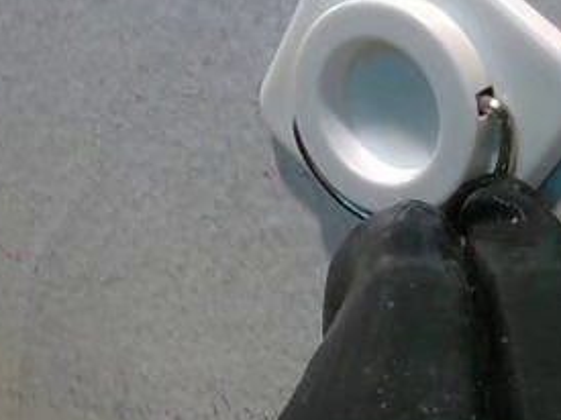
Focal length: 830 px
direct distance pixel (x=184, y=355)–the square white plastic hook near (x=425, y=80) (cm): 9
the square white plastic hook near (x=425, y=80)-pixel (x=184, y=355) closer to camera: square white plastic hook near (x=425, y=80)
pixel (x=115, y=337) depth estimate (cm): 19
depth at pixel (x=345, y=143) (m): 0.11
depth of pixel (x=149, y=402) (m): 0.19
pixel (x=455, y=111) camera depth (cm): 10
